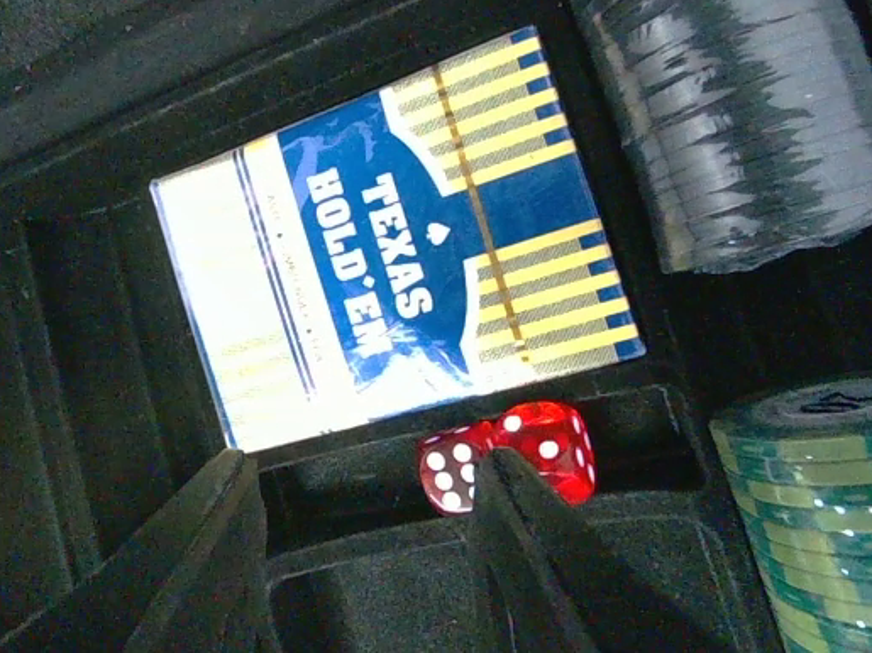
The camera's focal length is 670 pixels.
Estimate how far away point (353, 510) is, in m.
0.157
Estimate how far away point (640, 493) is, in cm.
12.3
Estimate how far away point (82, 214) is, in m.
0.179
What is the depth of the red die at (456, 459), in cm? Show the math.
Physical size ≈ 1.7 cm
Opposite edges: (456, 428), (456, 513)
Size in the image = 513 − 428 = 85 px
Depth = focal length × physical size ÷ size in the image = 670 × 1.7 ÷ 85 = 13.4 cm
